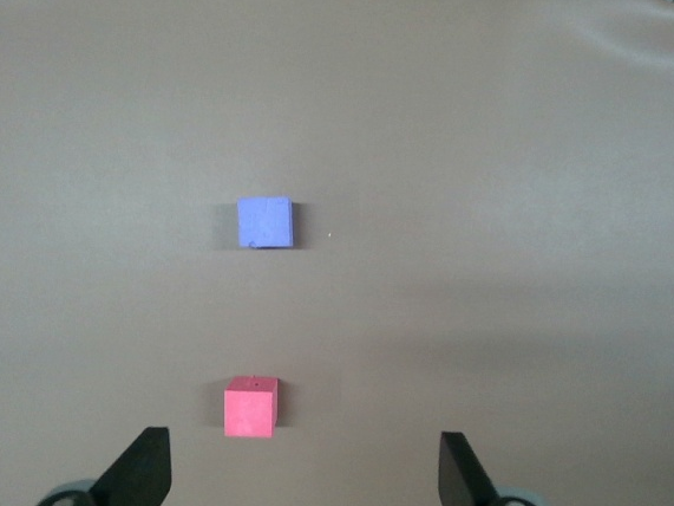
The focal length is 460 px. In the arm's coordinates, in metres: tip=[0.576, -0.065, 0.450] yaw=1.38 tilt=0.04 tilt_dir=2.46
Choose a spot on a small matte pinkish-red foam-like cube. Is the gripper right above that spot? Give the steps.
Small matte pinkish-red foam-like cube: pixel (250, 408)
Spot straight below the gripper: (320, 314)
Gap right in the picture ~ -0.090 m
Gap up in the picture ~ -0.110 m
Picture right, in the arm's axes = (cos(yaw), sin(yaw)) = (cos(1.38), sin(1.38)) = (0.190, 0.982)
Picture up, in the arm's axes = (-sin(yaw), cos(yaw)) = (-0.982, 0.190)
Move = gap right * picture right + gap up * picture up = -0.090 * (0.190, 0.982) + (-0.110) * (-0.982, 0.190) = (0.091, -0.109) m
Goal = tip + move = (0.576, -0.065) + (0.091, -0.109) = (0.667, -0.174) m
Length of the move = sqrt(0.091**2 + (-0.109)**2) = 0.142 m
Lined up (within 0.02 m)? 0.142 >= 0.02, so no
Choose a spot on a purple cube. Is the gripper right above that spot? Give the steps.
Purple cube: pixel (266, 226)
Spot straight below the gripper: (320, 314)
Gap right in the picture ~ -0.063 m
Gap up in the picture ~ 0.114 m
Picture right, in the arm's axes = (cos(yaw), sin(yaw)) = (cos(1.38), sin(1.38)) = (0.190, 0.982)
Picture up, in the arm's axes = (-sin(yaw), cos(yaw)) = (-0.982, 0.190)
Move = gap right * picture right + gap up * picture up = -0.063 * (0.190, 0.982) + 0.114 * (-0.982, 0.190) = (-0.124, -0.040) m
Goal = tip + move = (0.576, -0.065) + (-0.124, -0.040) = (0.452, -0.105) m
Length of the move = sqrt((-0.124)**2 + (-0.040)**2) = 0.130 m
Lined up (within 0.02 m)? 0.130 >= 0.02, so no
